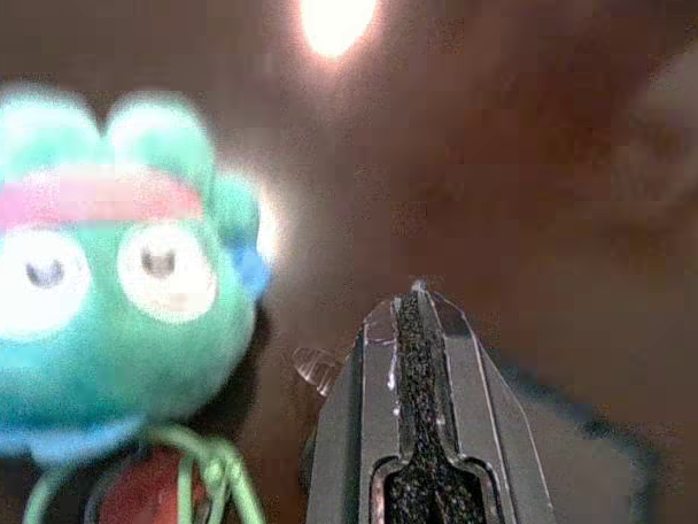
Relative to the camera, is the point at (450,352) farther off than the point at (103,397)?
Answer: no
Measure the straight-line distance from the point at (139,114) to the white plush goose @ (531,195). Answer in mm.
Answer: not in this picture
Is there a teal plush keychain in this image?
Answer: yes
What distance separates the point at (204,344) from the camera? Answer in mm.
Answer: 115
